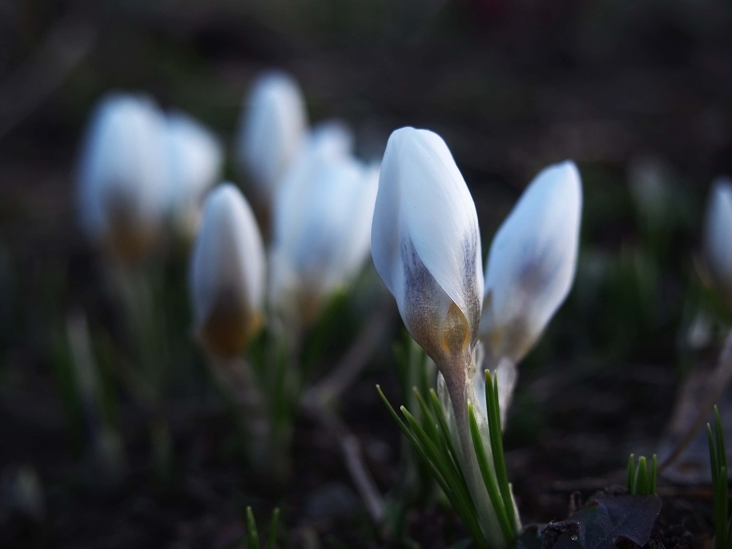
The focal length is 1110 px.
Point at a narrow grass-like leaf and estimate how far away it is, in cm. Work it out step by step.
Position in the image: (498, 447)
Endpoints: (486, 370), (512, 542)
Size in the image = √((512 - 486)² + (542 - 370)²) = 174 px
True size ≈ 3.7 cm
Distance = focal length × true size / size in the image = 1110 × 3.7 / 174 = 23.6 cm
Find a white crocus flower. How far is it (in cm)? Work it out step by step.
Position in the image: (430, 250)
Endpoints: (406, 127), (461, 413)
Size in the image = √((461 - 406)² + (413 - 127)²) = 291 px
True size ≈ 6.2 cm
Distance = focal length × true size / size in the image = 1110 × 6.2 / 291 = 23.6 cm
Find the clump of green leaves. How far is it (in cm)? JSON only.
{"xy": [642, 475], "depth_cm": 24.3}
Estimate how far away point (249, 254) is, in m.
0.31
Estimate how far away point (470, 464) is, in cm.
24.2
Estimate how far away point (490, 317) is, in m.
0.26
